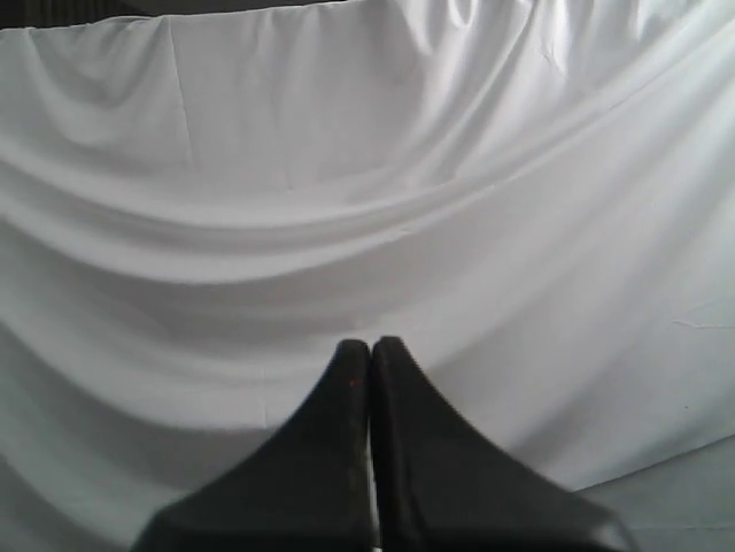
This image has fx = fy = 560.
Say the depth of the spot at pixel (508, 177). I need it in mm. 1141 mm
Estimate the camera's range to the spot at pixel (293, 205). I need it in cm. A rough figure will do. 124 cm
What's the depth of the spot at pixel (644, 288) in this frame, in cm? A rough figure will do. 109 cm
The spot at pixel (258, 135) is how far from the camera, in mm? 1296 mm
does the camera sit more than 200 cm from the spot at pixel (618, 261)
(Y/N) N
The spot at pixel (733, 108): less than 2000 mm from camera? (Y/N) Y
